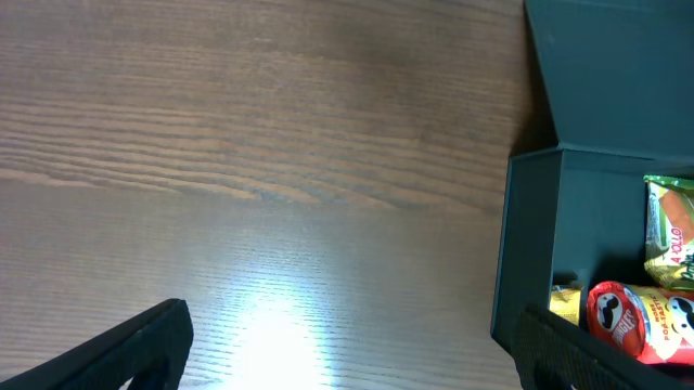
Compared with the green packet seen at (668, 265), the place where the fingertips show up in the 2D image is lower.
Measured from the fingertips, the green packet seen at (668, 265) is 38.0 cm away.
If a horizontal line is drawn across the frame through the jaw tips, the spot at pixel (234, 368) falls below it.
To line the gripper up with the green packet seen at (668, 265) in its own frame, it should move 29.9 cm to the right and 13.1 cm down.
